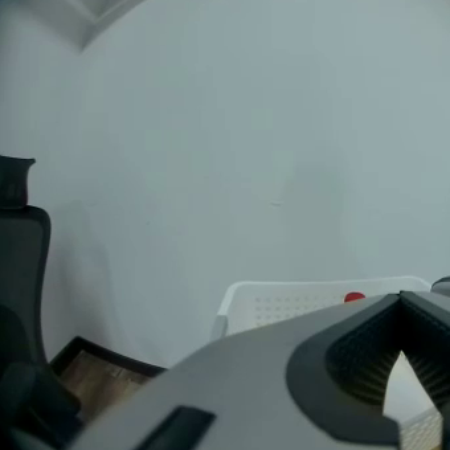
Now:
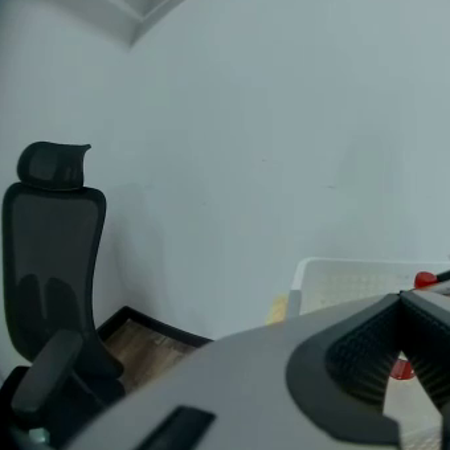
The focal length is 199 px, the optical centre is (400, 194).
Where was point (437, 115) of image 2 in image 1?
[382, 130]
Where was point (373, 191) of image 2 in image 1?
[319, 207]
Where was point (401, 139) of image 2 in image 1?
[346, 154]
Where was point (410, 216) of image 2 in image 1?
[358, 230]
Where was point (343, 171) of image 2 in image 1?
[287, 187]
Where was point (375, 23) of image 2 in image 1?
[323, 36]
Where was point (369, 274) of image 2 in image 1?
[302, 296]
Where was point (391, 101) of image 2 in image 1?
[335, 115]
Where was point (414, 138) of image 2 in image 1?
[360, 152]
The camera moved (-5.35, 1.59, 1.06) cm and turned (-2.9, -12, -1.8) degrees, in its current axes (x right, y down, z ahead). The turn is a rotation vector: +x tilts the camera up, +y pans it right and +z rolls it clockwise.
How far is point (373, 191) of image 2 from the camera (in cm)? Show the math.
Same point in image 1: (319, 207)
Lens distortion: small
Without the rotation = (319, 207) rotated by (2.9, 12, 1.8) degrees = (364, 195)
Disparity in x = 364 − 373 = -9 px, too small to triangulate
Depth ≈ 81.6 cm
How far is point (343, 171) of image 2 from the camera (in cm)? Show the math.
Same point in image 1: (287, 187)
Lens distortion: too large to triangulate
Depth ≈ 77.2 cm
